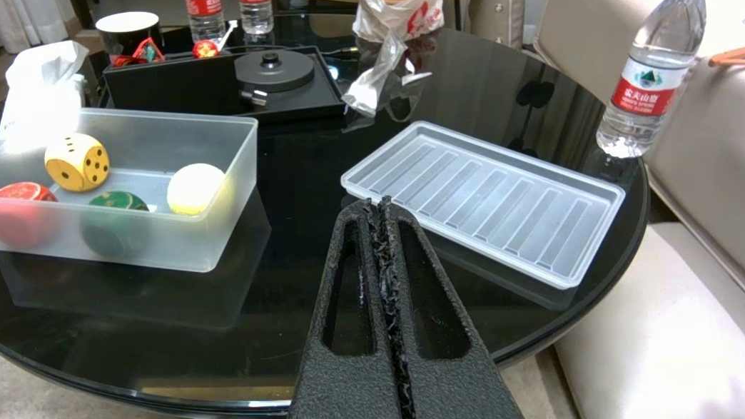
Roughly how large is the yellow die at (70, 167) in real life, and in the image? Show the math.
Real size ≈ 6.4 cm
Opposite edges: (53, 178), (103, 148)
Apparent size = √((103 - 53)² + (178 - 148)²) = 58 px
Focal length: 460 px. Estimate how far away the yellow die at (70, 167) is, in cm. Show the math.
Distance from the camera = focal length × real size / apparent size = 460 × 6.4 / 58 = 50.8 cm
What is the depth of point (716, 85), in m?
0.819
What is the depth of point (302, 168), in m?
0.566
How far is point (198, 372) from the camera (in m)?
0.358
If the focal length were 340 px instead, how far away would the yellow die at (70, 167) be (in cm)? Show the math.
Distance from the camera = focal length × real size / apparent size = 340 × 6.4 / 58 = 37.5 cm
